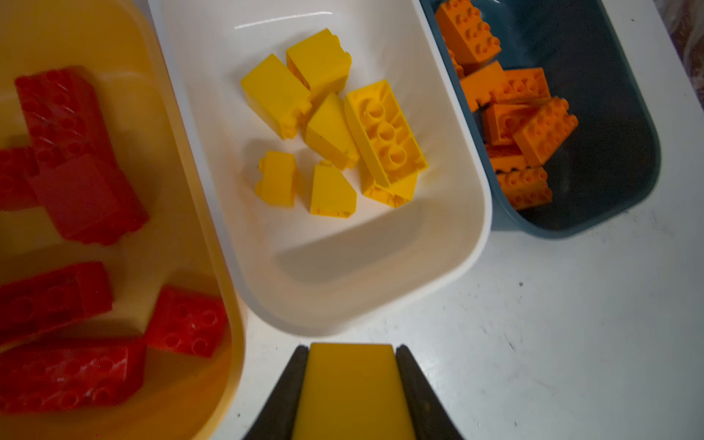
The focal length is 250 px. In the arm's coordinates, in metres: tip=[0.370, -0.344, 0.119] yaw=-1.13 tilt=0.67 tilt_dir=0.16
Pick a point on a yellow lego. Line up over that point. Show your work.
Yellow lego: pixel (352, 389)
Going straight down, the gripper lands at: (350, 354)
Gap right in the image ≈ -0.004 m
Gap up in the image ≈ -0.003 m
Image right, in the arm's axes = (cos(yaw), sin(yaw)) = (cos(-1.13), sin(-1.13)) = (0.427, -0.904)
Image up, in the arm's axes = (-sin(yaw), cos(yaw)) = (0.904, 0.427)
Move = gap right × image right + gap up × image up = -0.004 × (0.427, -0.904) + (-0.003) × (0.904, 0.427) = (-0.004, 0.002) m
Target = tip + move = (0.370, -0.344) + (-0.004, 0.002) = (0.366, -0.342) m
Length of the move = √((-0.004)² + 0.002²) = 0.004 m
Lined up to begin with (within 0.02 m)? 0.004 < 0.02, so yes
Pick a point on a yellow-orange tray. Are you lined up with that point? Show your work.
Yellow-orange tray: pixel (208, 228)
Going straight down, the gripper lands at: (350, 354)
Gap right in the image ≈ -0.065 m
Gap up in the image ≈ 0.050 m
Image right, in the arm's axes = (cos(yaw), sin(yaw)) = (cos(-1.13), sin(-1.13)) = (0.427, -0.904)
Image up, in the arm's axes = (-sin(yaw), cos(yaw)) = (0.904, 0.427)
Move = gap right × image right + gap up × image up = -0.065 × (0.427, -0.904) + 0.050 × (0.904, 0.427) = (0.017, 0.080) m
Target = tip + move = (0.370, -0.344) + (0.017, 0.080) = (0.387, -0.264) m
Length of the move = √(0.017² + 0.080²) = 0.082 m
Lined up (within 0.02 m)? 0.082 ≥ 0.02, so no
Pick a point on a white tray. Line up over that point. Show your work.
White tray: pixel (461, 198)
Going straight down, the gripper lands at: (350, 354)
Gap right in the image ≈ 0.091 m
Gap up in the image ≈ 0.074 m
Image right, in the arm's axes = (cos(yaw), sin(yaw)) = (cos(-1.13), sin(-1.13)) = (0.427, -0.904)
Image up, in the arm's axes = (-sin(yaw), cos(yaw)) = (0.904, 0.427)
Move = gap right × image right + gap up × image up = 0.091 × (0.427, -0.904) + 0.074 × (0.904, 0.427) = (0.106, -0.051) m
Target = tip + move = (0.370, -0.344) + (0.106, -0.051) = (0.476, -0.395) m
Length of the move = √(0.106² + (-0.051)²) = 0.118 m
Lined up to begin with (within 0.02 m)? 0.118 ≥ 0.02, so no
